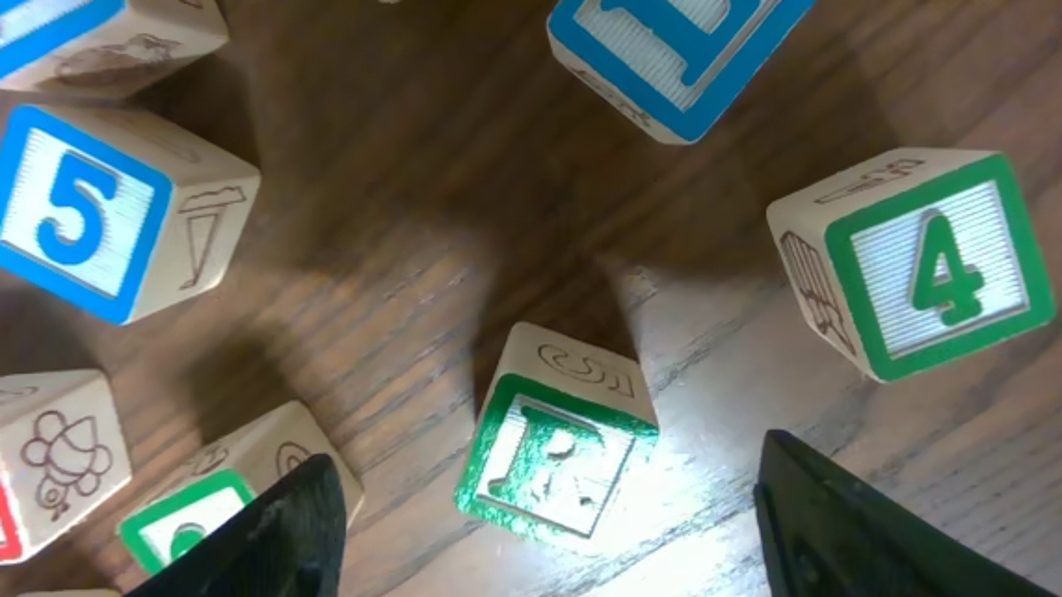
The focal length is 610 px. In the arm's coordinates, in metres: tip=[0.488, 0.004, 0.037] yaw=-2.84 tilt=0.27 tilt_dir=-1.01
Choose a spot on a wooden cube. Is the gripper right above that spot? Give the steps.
Wooden cube: at (674, 19)
Going straight down, the gripper lands at: (537, 463)
Error right in the image ≈ 0.020 m
Error up in the image ≈ 0.073 m
Image right, in the arm's axes = (cos(yaw), sin(yaw)) = (cos(-2.84), sin(-2.84)) = (-0.955, -0.297)
Image up, in the arm's axes = (-sin(yaw), cos(yaw)) = (0.297, -0.955)
Move = error right × image right + error up × image up = 0.020 × (-0.955, -0.297) + 0.073 × (0.297, -0.955) = (0.003, -0.076) m
Goal = tip + move = (0.488, 0.004) + (0.003, -0.076) = (0.491, -0.072) m
Distance to move = √(0.003² + (-0.076)²) = 0.076 m
Lined up (within 0.02 m)? 0.076 ≥ 0.02, so no
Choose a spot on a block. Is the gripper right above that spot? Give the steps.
Block: at (119, 199)
Going straight down, the gripper lands at: (537, 463)
Error right in the image ≈ -0.072 m
Error up in the image ≈ 0.045 m
Image right, in the arm's axes = (cos(yaw), sin(yaw)) = (cos(-2.84), sin(-2.84)) = (-0.955, -0.297)
Image up, in the arm's axes = (-sin(yaw), cos(yaw)) = (0.297, -0.955)
Move = error right × image right + error up × image up = -0.072 × (-0.955, -0.297) + 0.045 × (0.297, -0.955) = (0.082, -0.022) m
Goal = tip + move = (0.488, 0.004) + (0.082, -0.022) = (0.570, -0.018) m
Distance to move = √(0.082² + (-0.022)²) = 0.085 m
Lined up (within 0.02 m)? 0.085 ≥ 0.02, so no
